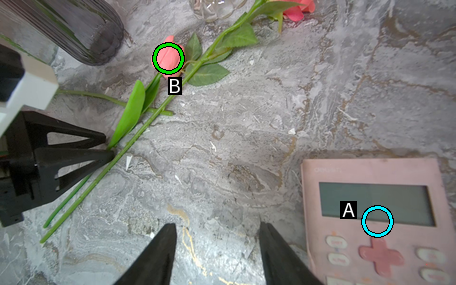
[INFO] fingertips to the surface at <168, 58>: 18.2 centimeters
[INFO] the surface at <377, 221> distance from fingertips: 10.9 centimeters
